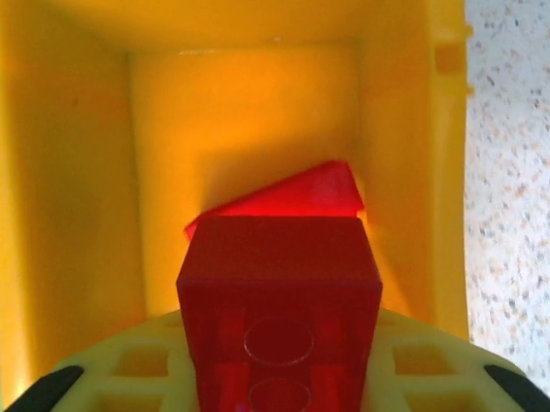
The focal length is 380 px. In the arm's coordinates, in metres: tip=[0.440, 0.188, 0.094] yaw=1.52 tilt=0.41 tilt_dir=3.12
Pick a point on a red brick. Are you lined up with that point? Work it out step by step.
Red brick: pixel (280, 286)
Where the gripper would land: (281, 323)
Error right in the image ~ 0.001 m
Error up in the image ~ 0.020 m
Image right, in the arm's axes = (cos(yaw), sin(yaw)) = (cos(1.52), sin(1.52)) = (0.051, 0.999)
Image up, in the arm's axes = (-sin(yaw), cos(yaw)) = (-0.999, 0.051)
Move = error right * image right + error up * image up = 0.001 * (0.051, 0.999) + 0.020 * (-0.999, 0.051) = (-0.020, 0.002) m
Target = tip + move = (0.440, 0.188) + (-0.020, 0.002) = (0.420, 0.190) m
Length of the move = sqrt((-0.020)**2 + 0.002**2) = 0.02010 m
Lined up (within 0.02 m)? 0.02010 >= 0.02, so no
